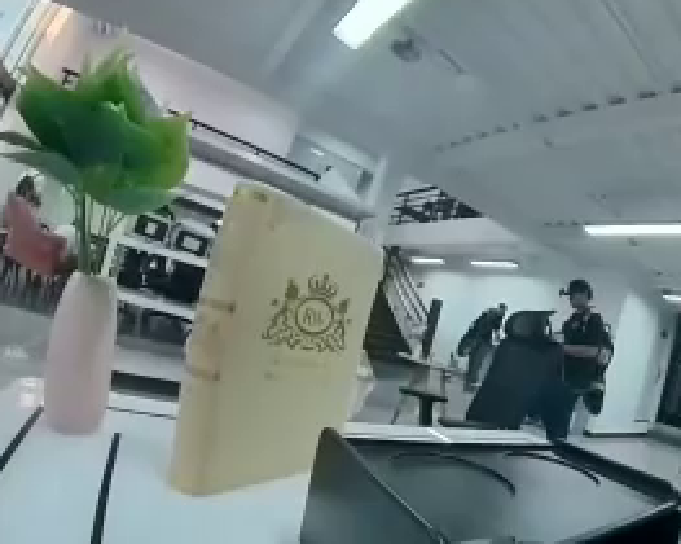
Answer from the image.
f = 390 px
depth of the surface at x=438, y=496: 0.2 m.
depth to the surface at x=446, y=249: 5.3 m.
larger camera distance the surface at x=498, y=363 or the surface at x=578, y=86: The surface at x=578, y=86.
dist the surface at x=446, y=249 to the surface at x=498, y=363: 3.8 m.
